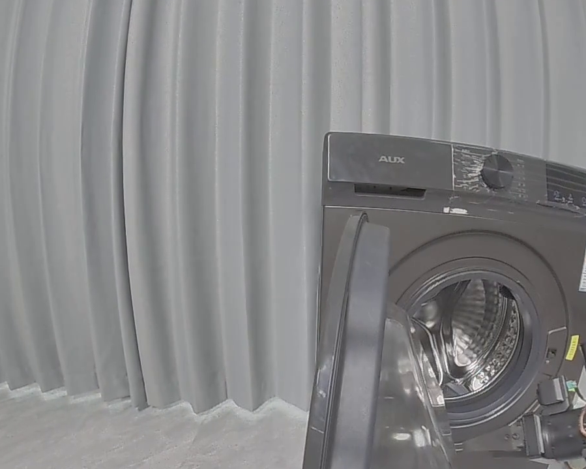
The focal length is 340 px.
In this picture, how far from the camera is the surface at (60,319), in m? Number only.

1.116

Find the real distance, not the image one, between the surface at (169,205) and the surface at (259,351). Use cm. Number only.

58.5

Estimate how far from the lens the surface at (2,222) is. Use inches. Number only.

44.0

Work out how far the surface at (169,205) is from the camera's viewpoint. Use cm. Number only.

110.9

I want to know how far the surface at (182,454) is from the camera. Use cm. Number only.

85.7

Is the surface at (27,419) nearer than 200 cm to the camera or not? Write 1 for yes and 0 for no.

1

